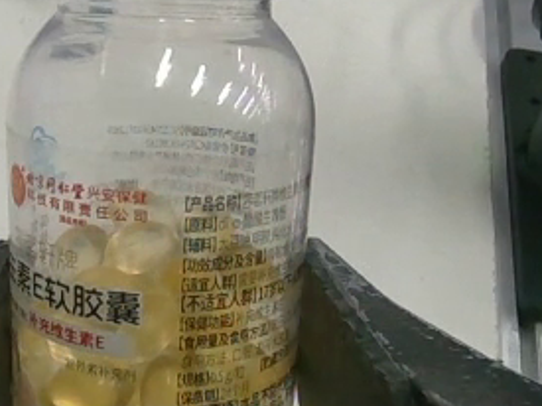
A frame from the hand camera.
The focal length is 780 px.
### how much further is point [328, 194] than point [284, 105] from the cam
(in mm) Roughly is fine. Reply in plain English.
Roughly 315 millimeters farther from the camera.

### Estimate depth: point [24, 198]. (in mm) Roughly is fine. Reply in plain English.
It's 114 millimeters away.

### How distant is point [8, 324] from point [284, 105] (mm)? Roughly is fine. Reply in plain English.
Roughly 57 millimeters in a straight line.

### Compute the depth of point [28, 343] in camera coordinates. (in mm) Roughly is fine. Reply in plain English.
It's about 119 millimeters away.

### How far away from the viewer does point [263, 180] sit (mm)? Roughly is fine. Reply in plain English.
About 113 millimeters from the camera.

### For this image, determine the depth of point [8, 324]. (in mm) Roughly is fine. Reply in plain English.
Somewhere near 124 millimeters.

